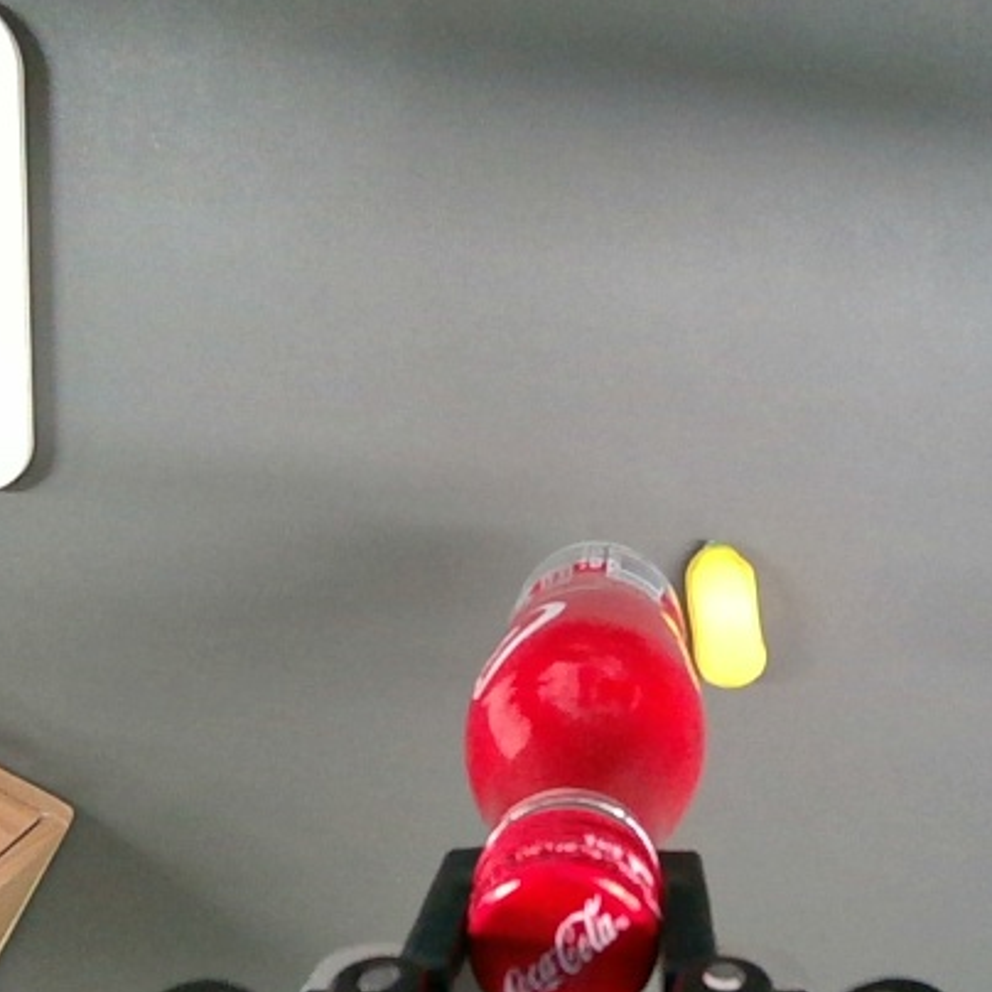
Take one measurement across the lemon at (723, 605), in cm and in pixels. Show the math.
Physical span ≈ 8.4 cm
Edge pixels: (716, 544), (733, 688)
Span in the image = √((733 − 716)² + (688 − 544)²) = 145 px
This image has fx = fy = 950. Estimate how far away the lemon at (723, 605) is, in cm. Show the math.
Distance from the camera = focal length × physical span / span in the image = 950 × 8.4 / 145 = 55.0 cm
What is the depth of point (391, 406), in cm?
54.6
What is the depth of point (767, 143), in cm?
50.2
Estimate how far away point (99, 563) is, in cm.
57.5
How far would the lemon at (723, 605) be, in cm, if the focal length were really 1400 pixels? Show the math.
Distance from the camera = focal length × physical span / span in the image = 1400 × 8.4 / 145 = 81.1 cm
